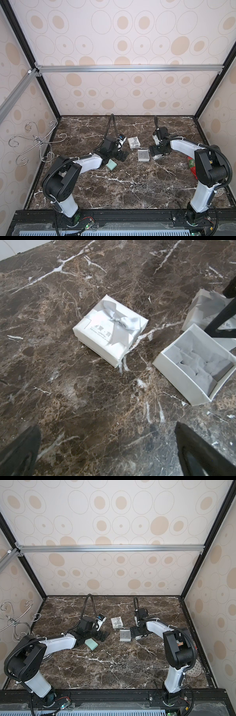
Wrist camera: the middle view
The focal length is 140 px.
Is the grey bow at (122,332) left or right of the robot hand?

Should be right.

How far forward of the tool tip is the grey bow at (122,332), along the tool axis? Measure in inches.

4.1 in in the pointing direction.

